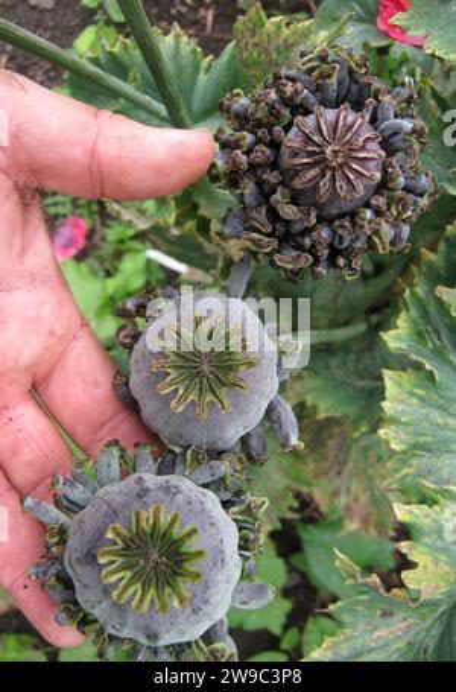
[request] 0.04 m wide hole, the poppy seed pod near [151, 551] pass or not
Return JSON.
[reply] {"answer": false}
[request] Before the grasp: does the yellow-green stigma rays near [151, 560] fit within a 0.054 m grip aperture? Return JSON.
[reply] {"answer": true}
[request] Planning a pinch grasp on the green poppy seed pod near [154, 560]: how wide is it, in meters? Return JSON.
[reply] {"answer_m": 0.049}
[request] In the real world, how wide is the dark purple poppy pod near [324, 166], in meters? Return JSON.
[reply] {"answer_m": 0.064}
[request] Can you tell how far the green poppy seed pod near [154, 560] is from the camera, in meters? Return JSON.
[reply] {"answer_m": 0.333}
